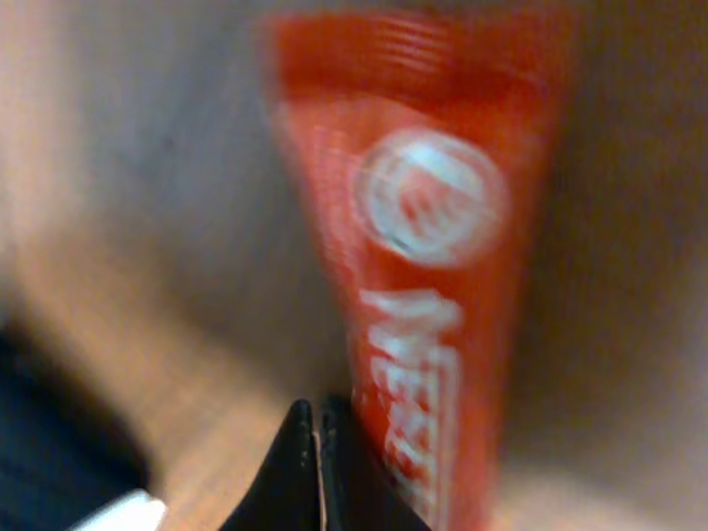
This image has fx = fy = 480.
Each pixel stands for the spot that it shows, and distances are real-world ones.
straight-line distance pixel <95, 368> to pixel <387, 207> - 9.5 cm
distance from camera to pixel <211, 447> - 10.9 cm
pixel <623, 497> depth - 7.3 cm
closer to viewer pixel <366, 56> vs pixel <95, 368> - Pixel <366, 56>
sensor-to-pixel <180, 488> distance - 12.2 cm
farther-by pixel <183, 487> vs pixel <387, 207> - 5.6 cm
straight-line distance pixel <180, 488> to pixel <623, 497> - 10.1 cm
